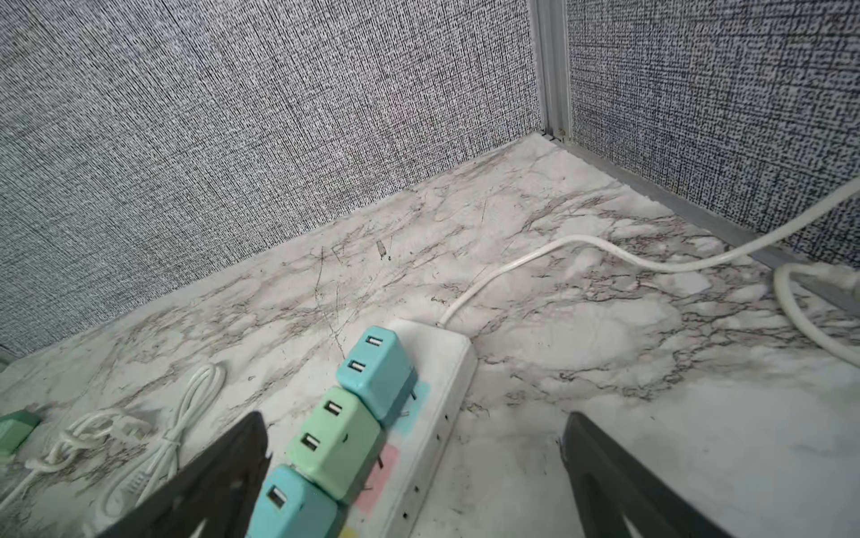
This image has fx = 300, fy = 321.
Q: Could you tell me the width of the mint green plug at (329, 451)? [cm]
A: 4.1 cm.
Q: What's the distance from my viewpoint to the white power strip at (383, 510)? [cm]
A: 16.6 cm.
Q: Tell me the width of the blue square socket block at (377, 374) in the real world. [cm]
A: 4.9 cm.
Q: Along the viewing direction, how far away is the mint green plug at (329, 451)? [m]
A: 0.154 m.
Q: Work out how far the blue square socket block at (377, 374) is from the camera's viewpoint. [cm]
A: 18.0 cm.
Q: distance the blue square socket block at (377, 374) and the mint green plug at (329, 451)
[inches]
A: 1.7 in.
